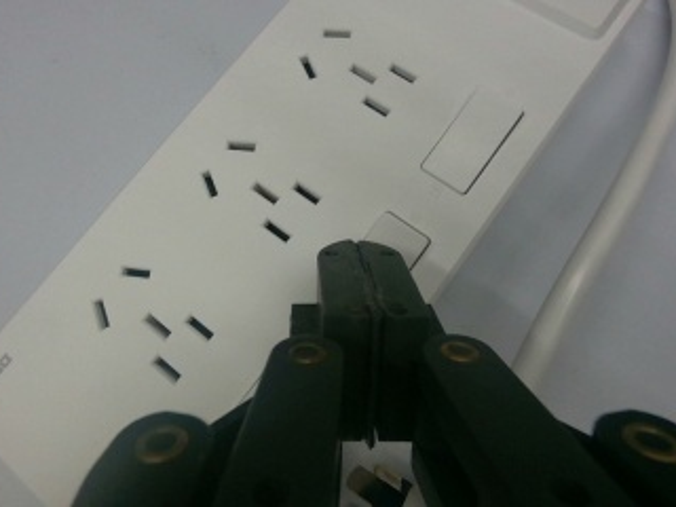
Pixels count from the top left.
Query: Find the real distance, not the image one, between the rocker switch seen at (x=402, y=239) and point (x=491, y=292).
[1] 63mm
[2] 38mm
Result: 2
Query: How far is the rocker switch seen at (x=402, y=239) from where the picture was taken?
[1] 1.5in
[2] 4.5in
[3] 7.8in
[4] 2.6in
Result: 2
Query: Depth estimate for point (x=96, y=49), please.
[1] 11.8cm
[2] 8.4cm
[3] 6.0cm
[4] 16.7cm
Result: 4
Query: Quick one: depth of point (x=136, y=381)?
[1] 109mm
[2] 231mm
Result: 1
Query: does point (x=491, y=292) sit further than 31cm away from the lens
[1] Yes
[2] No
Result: 2
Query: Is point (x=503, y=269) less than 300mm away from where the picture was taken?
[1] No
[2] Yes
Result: 2
